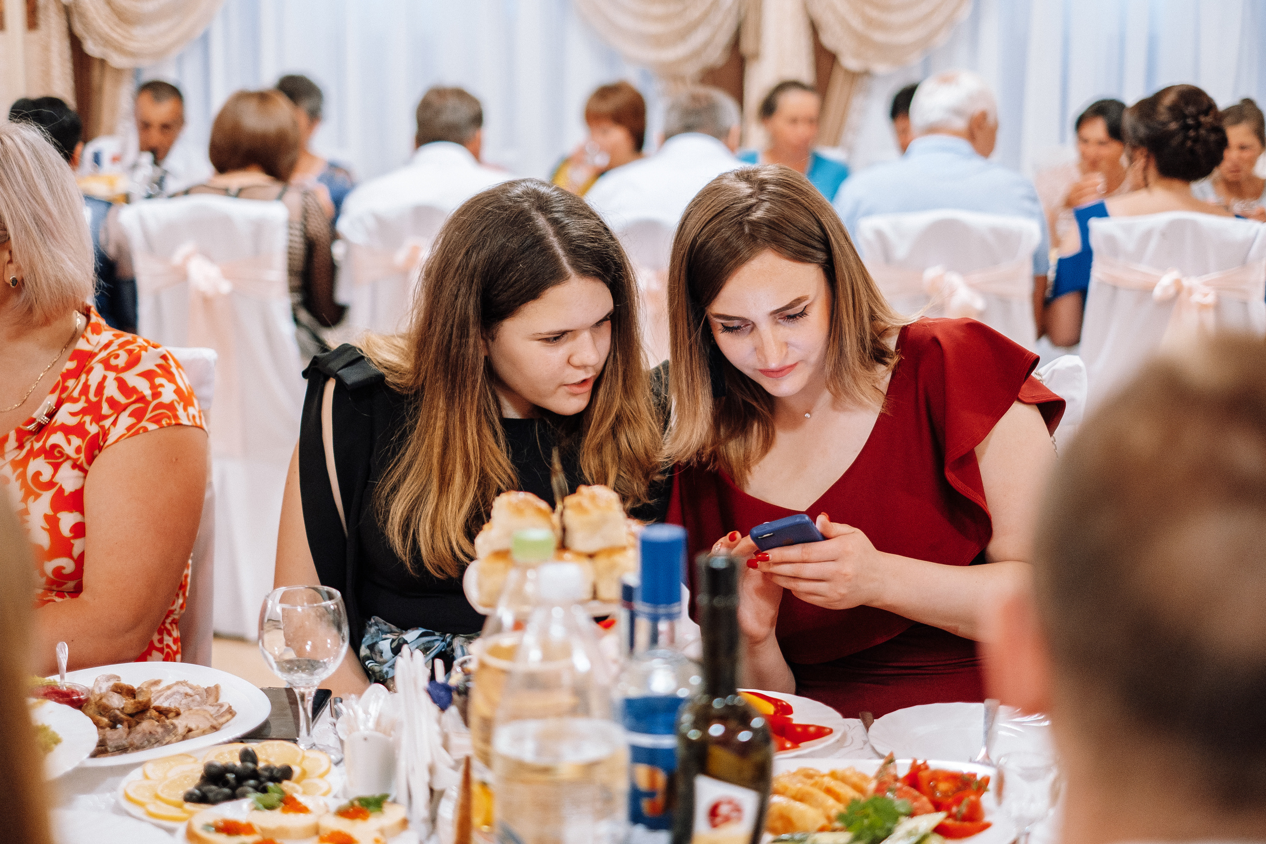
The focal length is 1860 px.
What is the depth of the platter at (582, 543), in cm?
157.0
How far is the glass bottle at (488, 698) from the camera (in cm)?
137.9
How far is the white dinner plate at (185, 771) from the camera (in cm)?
161.5
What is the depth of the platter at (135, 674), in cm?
184.3
